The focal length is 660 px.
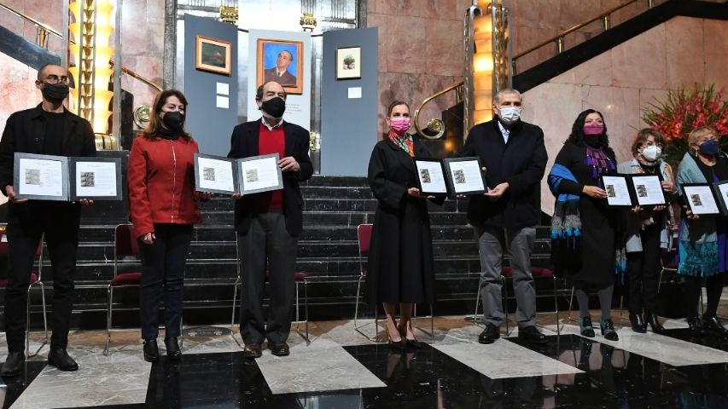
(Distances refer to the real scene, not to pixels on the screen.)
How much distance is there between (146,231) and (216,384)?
1.04 m

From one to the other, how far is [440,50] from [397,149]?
6.87 metres

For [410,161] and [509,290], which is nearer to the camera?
[410,161]

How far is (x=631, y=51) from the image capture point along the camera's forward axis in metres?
9.42

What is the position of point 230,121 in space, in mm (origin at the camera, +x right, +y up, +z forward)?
(-1957, 1216, 9705)

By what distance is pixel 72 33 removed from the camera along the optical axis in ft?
25.5

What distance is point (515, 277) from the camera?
476 cm

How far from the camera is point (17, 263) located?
3.84 metres

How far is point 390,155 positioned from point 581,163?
4.74 ft

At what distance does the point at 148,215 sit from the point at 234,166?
0.60m

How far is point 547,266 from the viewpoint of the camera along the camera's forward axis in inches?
265

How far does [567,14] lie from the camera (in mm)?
11722

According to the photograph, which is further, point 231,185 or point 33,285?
point 33,285

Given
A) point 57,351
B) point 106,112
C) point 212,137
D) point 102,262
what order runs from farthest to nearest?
1. point 212,137
2. point 106,112
3. point 102,262
4. point 57,351

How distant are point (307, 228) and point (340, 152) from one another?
3.72m

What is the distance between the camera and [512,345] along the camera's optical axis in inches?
181

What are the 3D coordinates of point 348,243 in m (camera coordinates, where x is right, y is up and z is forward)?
(-0.15, -0.39, 6.63)

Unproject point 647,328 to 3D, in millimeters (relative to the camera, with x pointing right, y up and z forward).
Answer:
(2221, -973, 5202)

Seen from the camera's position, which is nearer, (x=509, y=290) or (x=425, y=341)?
(x=425, y=341)

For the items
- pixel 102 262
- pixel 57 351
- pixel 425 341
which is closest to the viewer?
pixel 57 351

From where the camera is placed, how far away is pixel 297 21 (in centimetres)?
1086

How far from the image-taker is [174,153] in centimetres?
419

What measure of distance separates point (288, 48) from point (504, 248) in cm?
644
